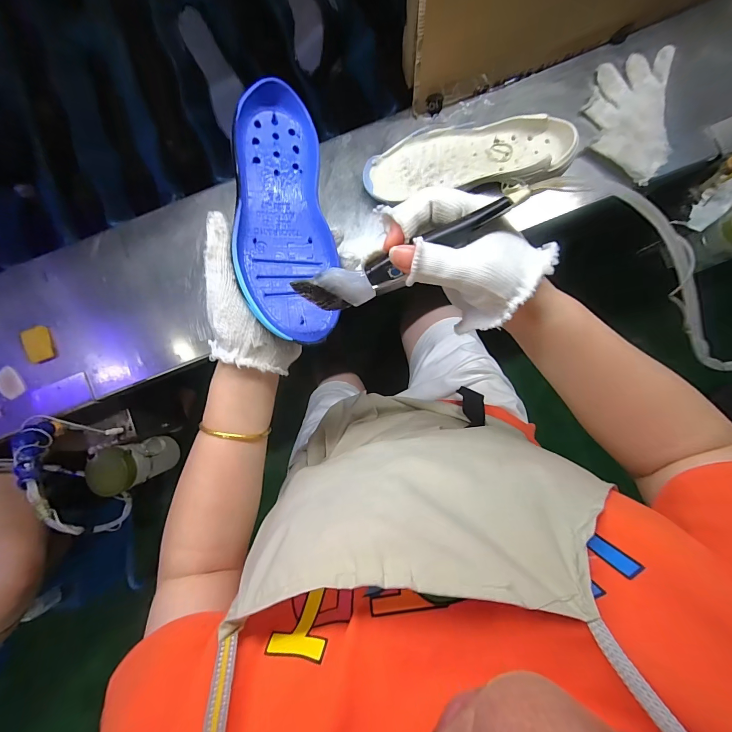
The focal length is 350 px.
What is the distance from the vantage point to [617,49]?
512 mm

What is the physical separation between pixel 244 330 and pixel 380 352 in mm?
800

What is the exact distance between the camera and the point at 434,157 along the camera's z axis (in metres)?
0.499

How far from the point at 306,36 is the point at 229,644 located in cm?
72.9

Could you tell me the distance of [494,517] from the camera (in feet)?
0.639

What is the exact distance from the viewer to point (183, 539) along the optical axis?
284mm

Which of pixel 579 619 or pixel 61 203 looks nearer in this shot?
pixel 579 619

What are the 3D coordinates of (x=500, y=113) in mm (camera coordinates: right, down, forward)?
(199, -374, 513)

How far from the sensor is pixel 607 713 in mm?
136

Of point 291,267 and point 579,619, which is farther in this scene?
point 291,267

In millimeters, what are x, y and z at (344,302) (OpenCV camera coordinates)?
(-16, -47, 260)

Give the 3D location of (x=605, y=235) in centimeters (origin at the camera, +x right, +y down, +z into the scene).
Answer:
(36.1, -19.6, 52.2)

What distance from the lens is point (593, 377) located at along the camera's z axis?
11.45 inches

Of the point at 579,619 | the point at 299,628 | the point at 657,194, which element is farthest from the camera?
the point at 657,194

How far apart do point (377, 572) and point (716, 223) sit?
29.73 inches

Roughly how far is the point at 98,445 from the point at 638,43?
1042mm

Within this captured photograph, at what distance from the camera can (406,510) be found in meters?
0.194

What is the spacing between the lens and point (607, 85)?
501mm

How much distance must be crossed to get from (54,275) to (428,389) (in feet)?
1.988

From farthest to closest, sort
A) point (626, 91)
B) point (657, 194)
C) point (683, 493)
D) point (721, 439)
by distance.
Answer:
point (657, 194), point (626, 91), point (721, 439), point (683, 493)

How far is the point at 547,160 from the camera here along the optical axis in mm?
455

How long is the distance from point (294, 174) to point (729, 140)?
62.3 centimetres
